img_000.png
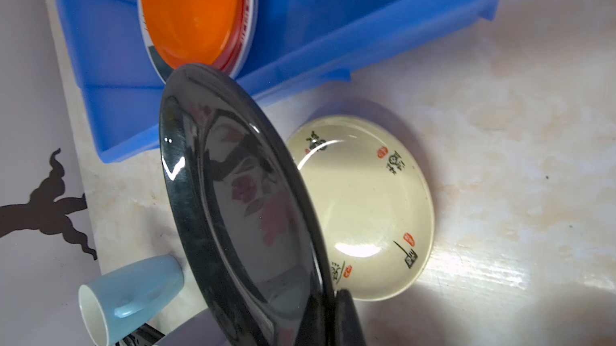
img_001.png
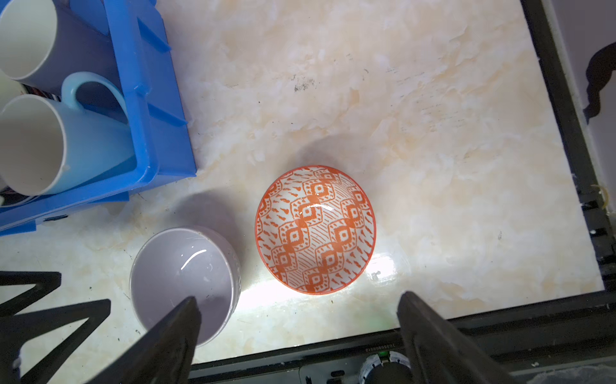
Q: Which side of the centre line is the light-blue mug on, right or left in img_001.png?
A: left
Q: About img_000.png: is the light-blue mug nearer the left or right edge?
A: left
